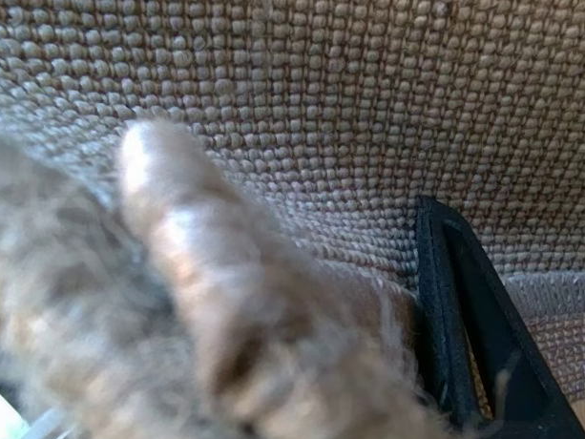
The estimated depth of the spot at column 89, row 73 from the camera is 10.6 centimetres.
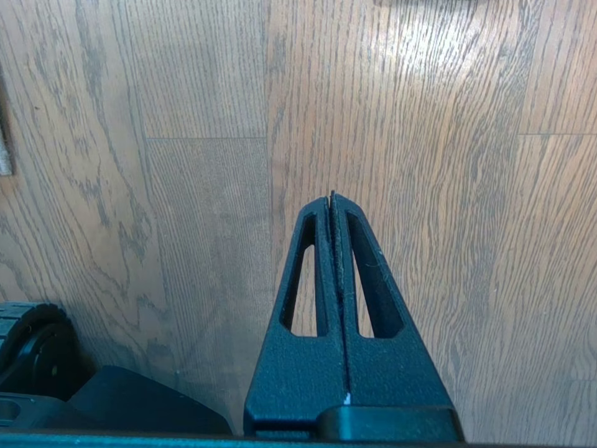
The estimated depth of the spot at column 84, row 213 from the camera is 44.1 centimetres.
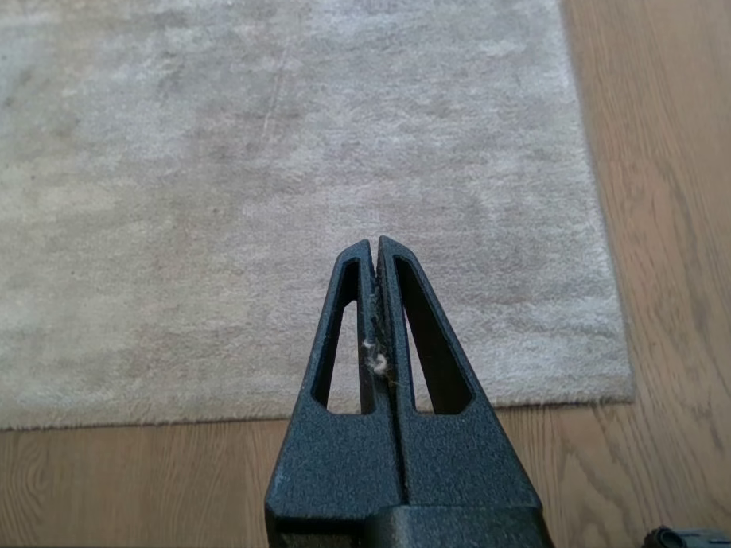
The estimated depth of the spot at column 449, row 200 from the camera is 73.4 centimetres.
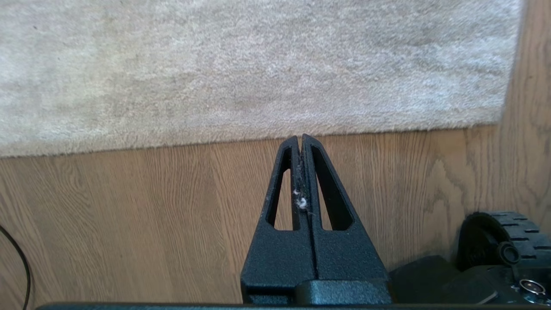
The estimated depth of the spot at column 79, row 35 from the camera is 44.0 centimetres.
